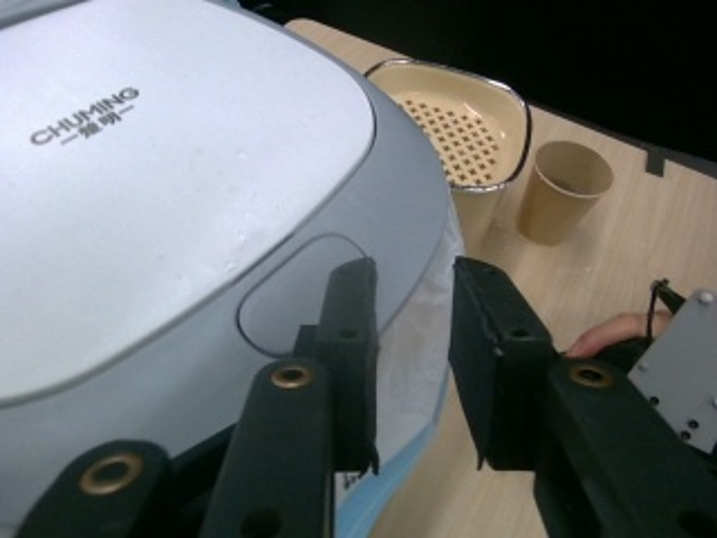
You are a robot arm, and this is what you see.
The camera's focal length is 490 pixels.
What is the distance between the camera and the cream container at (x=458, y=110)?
422 millimetres

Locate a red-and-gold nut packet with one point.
No red-and-gold nut packet in view, so I can't say.

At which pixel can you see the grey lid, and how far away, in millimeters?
(x=117, y=191), 145 millimetres

